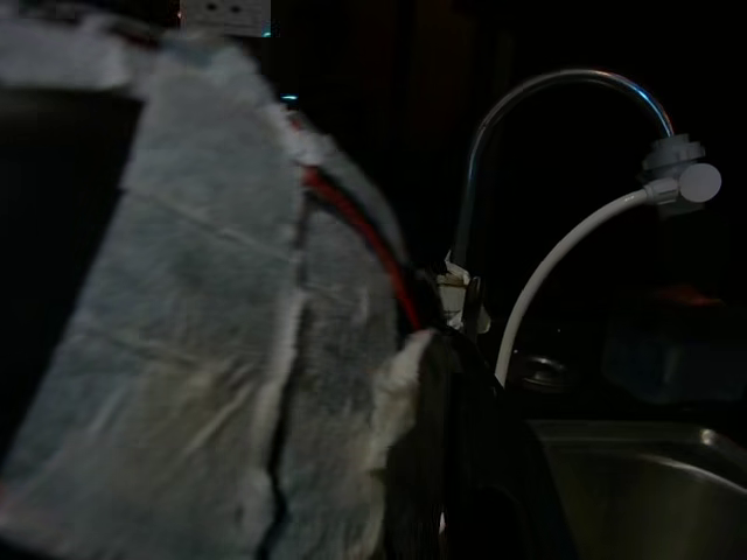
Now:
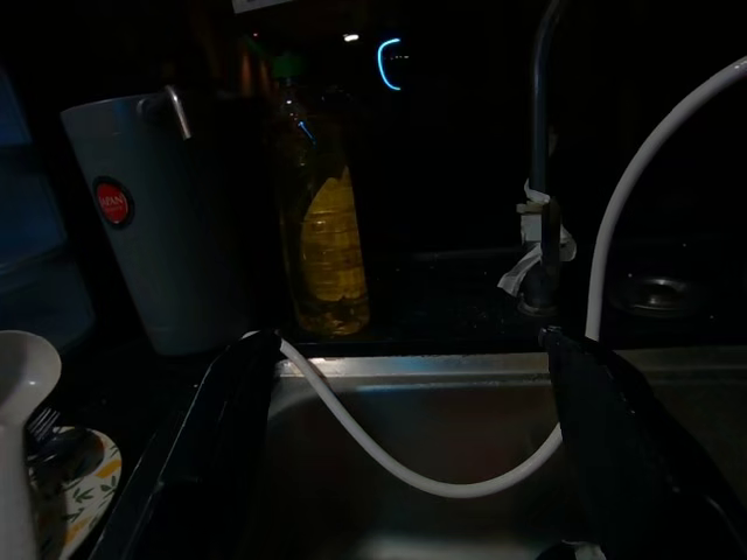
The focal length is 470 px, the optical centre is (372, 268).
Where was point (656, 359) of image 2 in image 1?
[544, 430]
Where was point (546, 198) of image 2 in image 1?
[465, 274]
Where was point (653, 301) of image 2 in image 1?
[537, 377]
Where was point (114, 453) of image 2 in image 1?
out of view
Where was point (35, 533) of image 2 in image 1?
out of view
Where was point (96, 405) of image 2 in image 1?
out of view
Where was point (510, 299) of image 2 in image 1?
hidden
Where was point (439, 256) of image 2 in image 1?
hidden
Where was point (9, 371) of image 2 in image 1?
out of view
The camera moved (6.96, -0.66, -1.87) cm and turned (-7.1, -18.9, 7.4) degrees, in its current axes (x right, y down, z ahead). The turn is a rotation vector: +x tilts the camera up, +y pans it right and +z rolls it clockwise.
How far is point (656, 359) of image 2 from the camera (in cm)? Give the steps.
Same point in image 1: (544, 430)
Lens distortion: small
Corrected for the turn = (544, 430) rotated by (7.1, 18.9, -7.4) degrees = (762, 355)
Shift in x = 762 - 656 = 106 px
Pixels from centre = 762 - 372 = 390 px
Depth = (focal length · move right - pixels from centre · move ahead) / shift = (470 · 6.96 - 390 · (-1.87)) / 106 = (3271.2 - (-729.3)) / 106 = 4000.5 / 106 = 37.7 cm
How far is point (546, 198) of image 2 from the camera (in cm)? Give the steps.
Same point in image 1: (465, 274)
Lens distortion: small
Corrected for the turn = (465, 274) rotated by (7.1, 18.9, -7.4) degrees = (642, 187)
Shift in x = 642 - 546 = 96 px
Pixels from centre = 642 - 372 = 270 px
Depth = (focal length · move right - pixels from centre · move ahead) / shift = (470 · 6.96 - 270 · (-1.87)) / 96 = (3271.2 - (-504.9)) / 96 = 3776.1 / 96 = 39.3 cm
